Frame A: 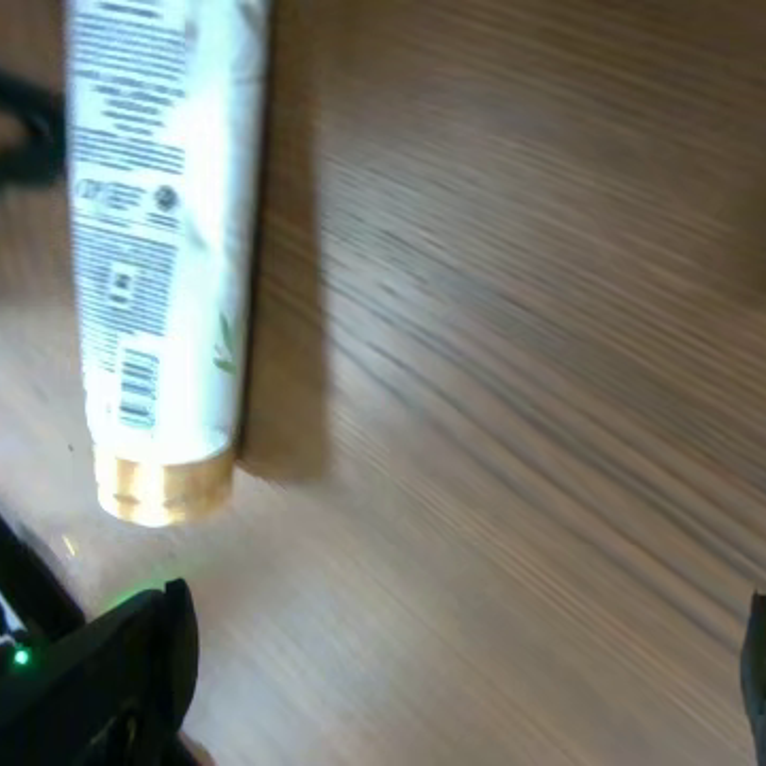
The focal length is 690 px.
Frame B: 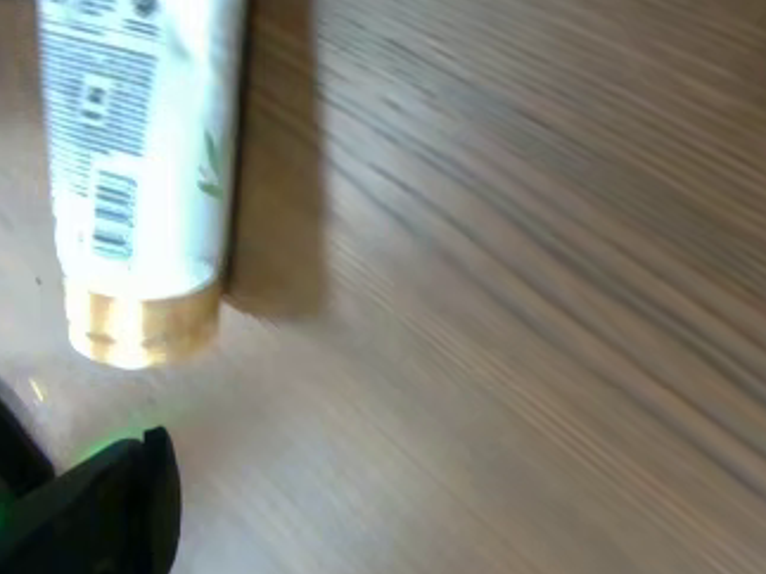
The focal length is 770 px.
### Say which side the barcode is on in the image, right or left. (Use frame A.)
Left

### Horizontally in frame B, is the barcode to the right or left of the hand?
Left

